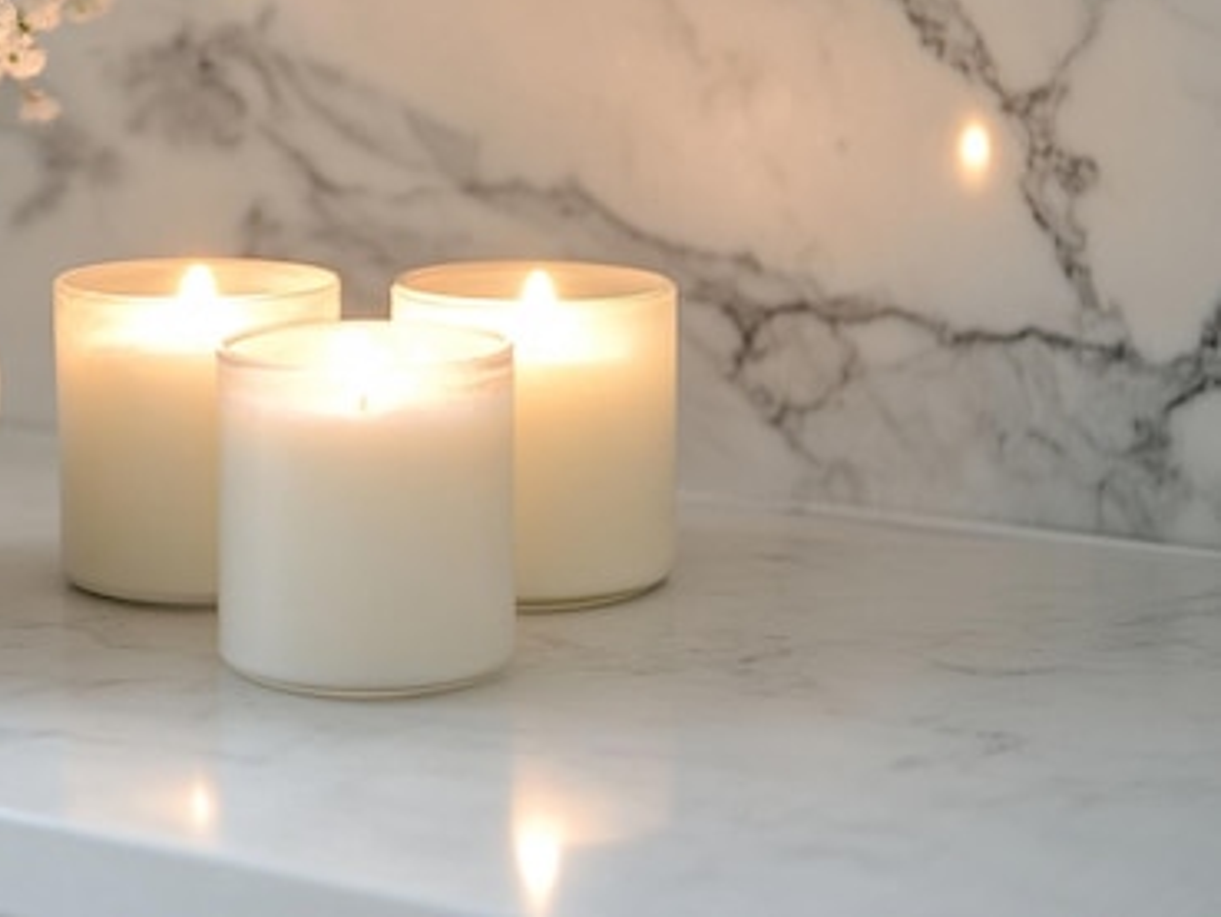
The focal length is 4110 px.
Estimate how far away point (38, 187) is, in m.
1.409
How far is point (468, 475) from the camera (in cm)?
109.3
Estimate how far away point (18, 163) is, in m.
1.414
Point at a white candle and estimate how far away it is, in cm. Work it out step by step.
Location: (365, 508)
Edges: (365, 322), (368, 693)
Apparent size = sqrt((368 - 365)^2 + (693 - 322)^2) = 371 px
Actual size: about 9.8 cm
Depth = focal length * actual size / apparent size = 4110 * 9.8 / 371 = 108.6 cm
